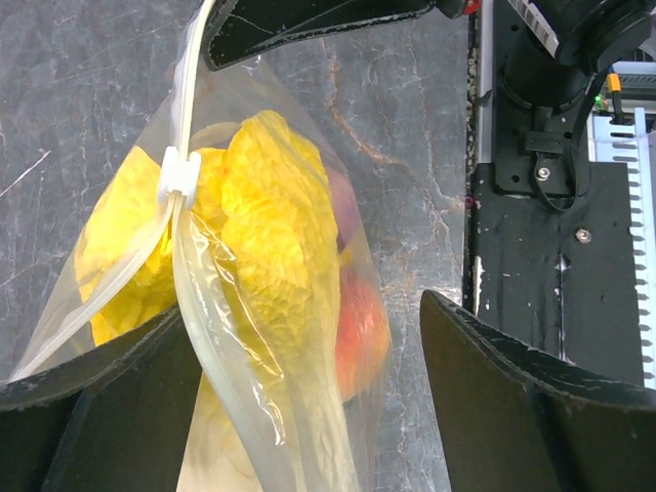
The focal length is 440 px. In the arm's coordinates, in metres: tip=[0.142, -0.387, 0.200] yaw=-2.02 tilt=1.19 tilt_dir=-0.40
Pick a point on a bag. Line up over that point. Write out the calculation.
Bag: at (222, 233)
Going straight down, the gripper lands at: (312, 302)
Error right in the picture ≈ -0.022 m
Error up in the picture ≈ 0.016 m
Picture right, in the arm's axes = (cos(yaw), sin(yaw)) = (cos(-2.02), sin(-2.02)) = (-0.434, -0.901)
Picture up, in the arm's axes = (-sin(yaw), cos(yaw)) = (0.901, -0.434)
Move = error right × picture right + error up × picture up = -0.022 × (-0.434, -0.901) + 0.016 × (0.901, -0.434) = (0.024, 0.013) m
New position = tip + move = (0.142, -0.387) + (0.024, 0.013) = (0.166, -0.374) m
Length of the move = √(0.024² + 0.013²) = 0.027 m
Already lined up (within 0.02 m)? 0.027 ≥ 0.02, so no
